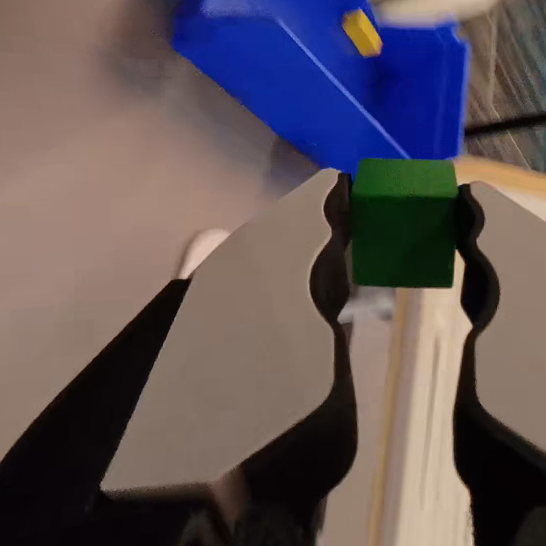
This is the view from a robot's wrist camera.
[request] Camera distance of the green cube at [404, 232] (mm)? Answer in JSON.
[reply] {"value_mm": 128}
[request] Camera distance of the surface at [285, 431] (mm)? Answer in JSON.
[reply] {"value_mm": 73}
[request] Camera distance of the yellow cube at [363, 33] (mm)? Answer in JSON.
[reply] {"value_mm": 554}
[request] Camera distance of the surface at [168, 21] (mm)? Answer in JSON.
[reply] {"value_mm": 399}
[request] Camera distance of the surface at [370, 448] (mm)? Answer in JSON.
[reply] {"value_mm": 573}
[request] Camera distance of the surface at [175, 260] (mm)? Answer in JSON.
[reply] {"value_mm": 401}
